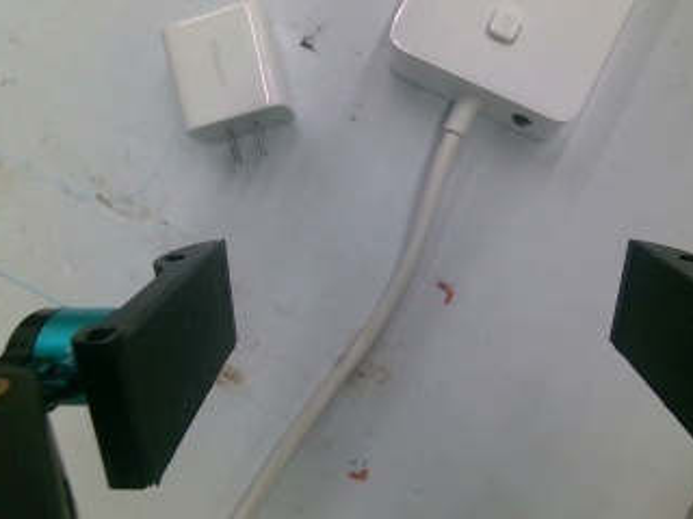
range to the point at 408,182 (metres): 0.220
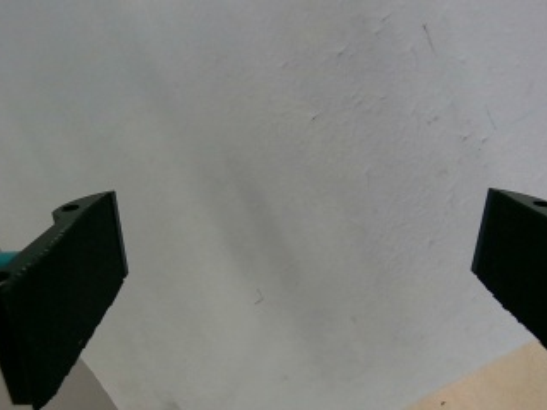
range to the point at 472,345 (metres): 0.212
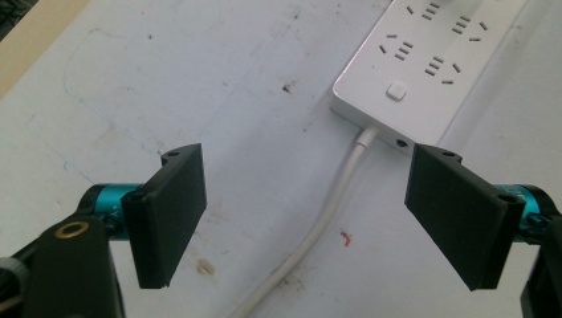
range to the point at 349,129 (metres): 0.239
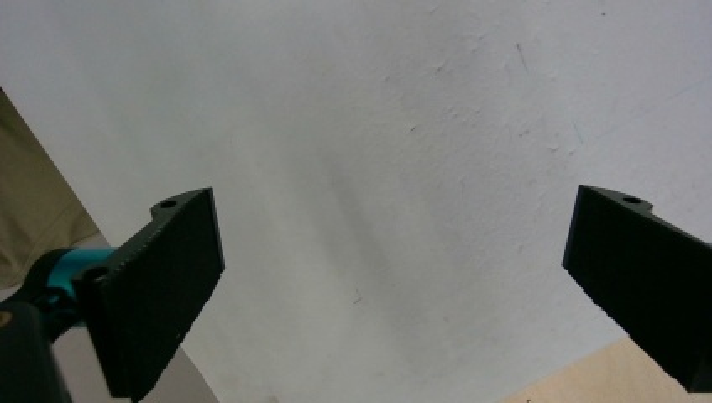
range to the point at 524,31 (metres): 0.186
